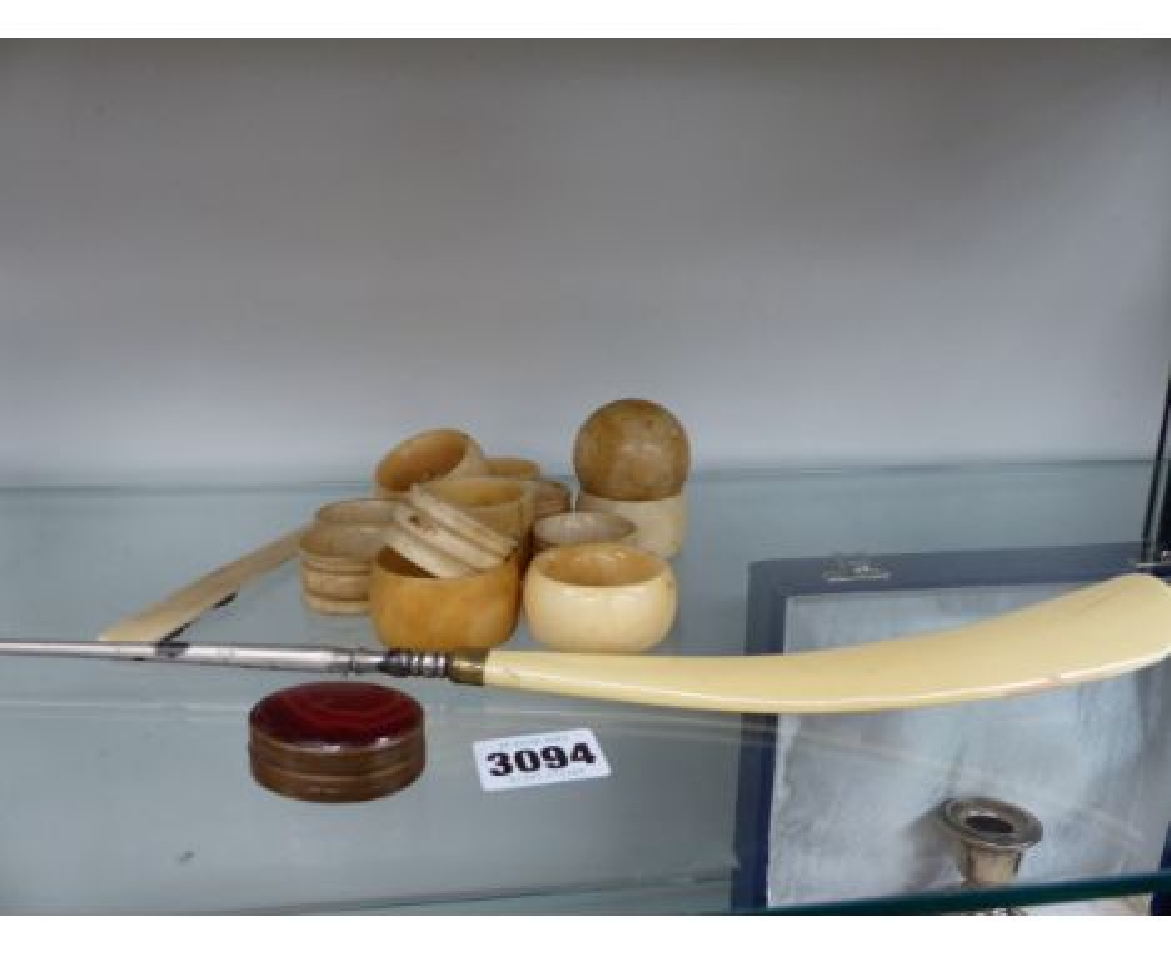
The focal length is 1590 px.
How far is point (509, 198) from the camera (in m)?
0.700
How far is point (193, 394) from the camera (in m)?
0.723
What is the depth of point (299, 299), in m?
0.709
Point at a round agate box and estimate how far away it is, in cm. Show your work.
Location: (336, 742)
Endpoints: (248, 744), (421, 739)
Size in pixels = sqrt((421 - 248)^2 + (744 - 739)^2) = 173 px
Physical size ≈ 5.4 cm
Depth = focal length * physical size / size in pixels = 1590 * 5.4 / 173 = 49.6 cm
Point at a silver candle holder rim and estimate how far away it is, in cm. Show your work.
Location: (992, 824)
Endpoints: (939, 812), (1042, 837)
Size in pixels = sqrt((1042 - 939)^2 + (837 - 812)^2) = 106 px
Physical size ≈ 3.2 cm
Depth = focal length * physical size / size in pixels = 1590 * 3.2 / 106 = 48.0 cm
